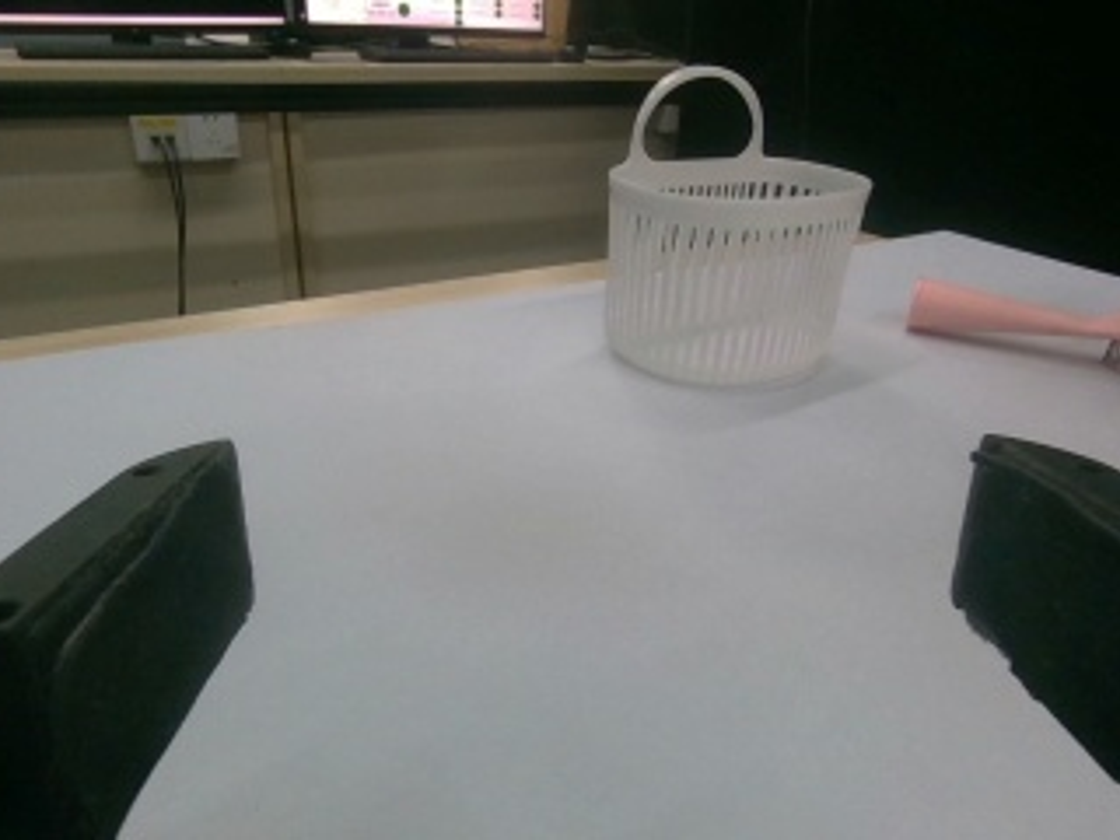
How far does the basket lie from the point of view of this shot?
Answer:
0.343 m
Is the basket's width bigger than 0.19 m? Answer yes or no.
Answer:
No
